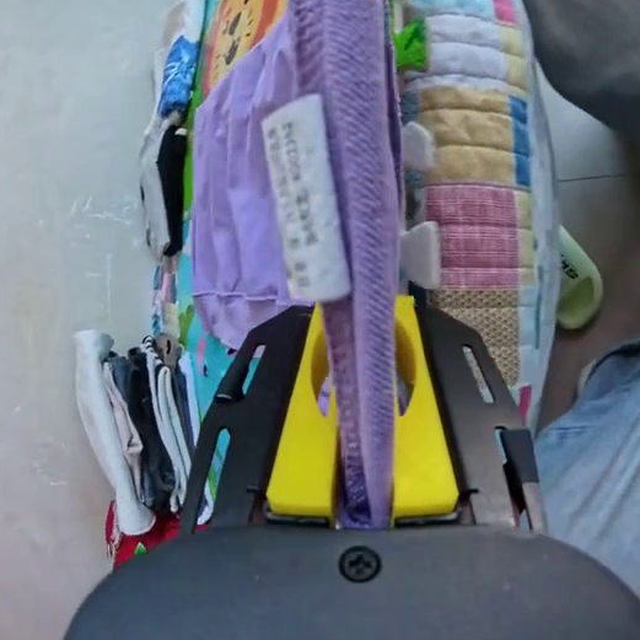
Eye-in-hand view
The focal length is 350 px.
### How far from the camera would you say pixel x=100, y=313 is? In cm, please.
Roughly 106.1 centimeters

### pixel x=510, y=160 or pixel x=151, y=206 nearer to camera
Pixel x=510, y=160

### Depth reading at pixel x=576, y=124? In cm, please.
Roughly 61.0 centimeters

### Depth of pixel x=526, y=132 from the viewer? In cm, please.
Roughly 24.1 centimeters

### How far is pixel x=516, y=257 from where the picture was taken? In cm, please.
Roughly 25.6 centimeters

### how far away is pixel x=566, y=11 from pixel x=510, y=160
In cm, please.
Roughly 26.5 centimeters

